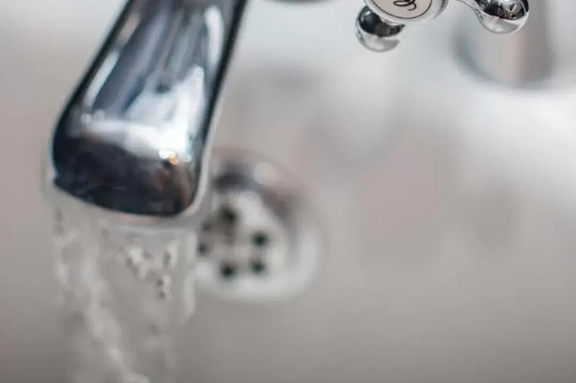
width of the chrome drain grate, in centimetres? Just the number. 5.5
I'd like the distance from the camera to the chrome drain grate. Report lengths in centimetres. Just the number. 64.5
